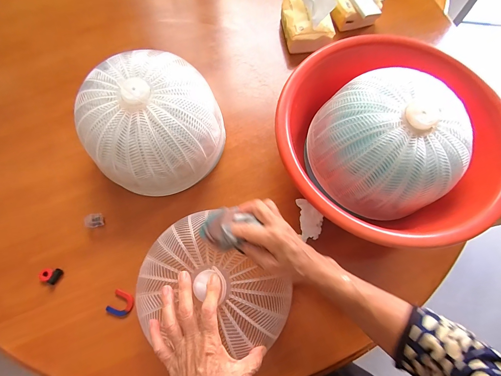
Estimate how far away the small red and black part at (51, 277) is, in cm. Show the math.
Opposite edges: (39, 275), (63, 275)
Actual span: about 4.2 cm
Span in the image = 63 - 39 = 24 px
Focal length: about 270 px
Distance = focal length * actual span / span in the image = 270 * 4.2 / 24 = 47.2 cm
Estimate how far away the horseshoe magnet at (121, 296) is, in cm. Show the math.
Opposite edges: (127, 293), (114, 316)
Actual span: about 4.5 cm
Span in the image = sqrt((127 - 114)^2 + (316 - 293)^2) = 26 px
Distance = focal length * actual span / span in the image = 270 * 4.5 / 26 = 46.7 cm
